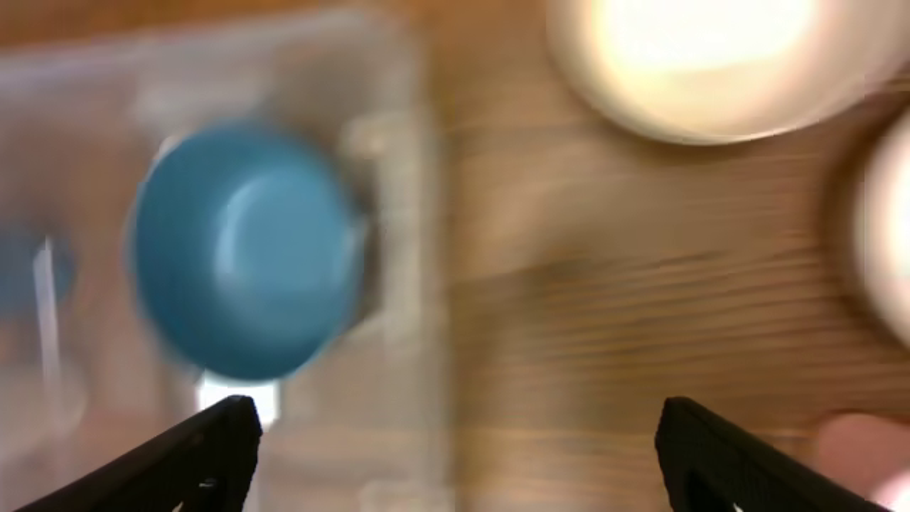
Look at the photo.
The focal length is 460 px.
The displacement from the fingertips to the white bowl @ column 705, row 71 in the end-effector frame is 16.1 centimeters to the right, 5.6 centimeters up and 24.4 centimeters forward.
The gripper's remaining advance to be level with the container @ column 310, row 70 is 30.9 centimeters.
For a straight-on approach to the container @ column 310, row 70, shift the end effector 11.0 centimeters to the left and 5.3 centimeters up.
